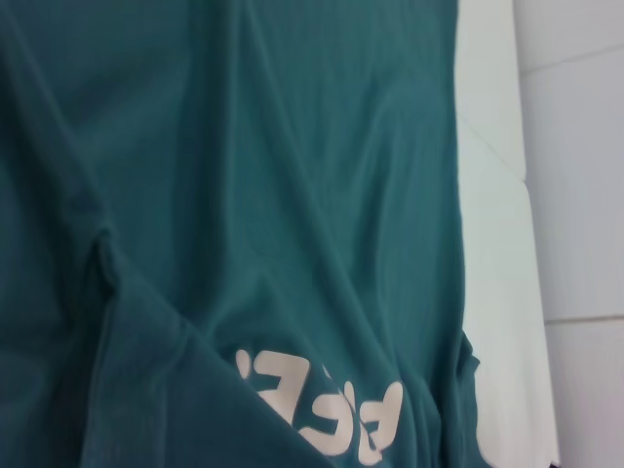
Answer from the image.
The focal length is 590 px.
Depth-wise, which is further back, the spot at <17, 251> or the spot at <420, 25>?
the spot at <420, 25>
Give me the depth of the spot at <456, 169>.
56.3 cm
please estimate depth for the spot at <231, 279>
24.4 cm
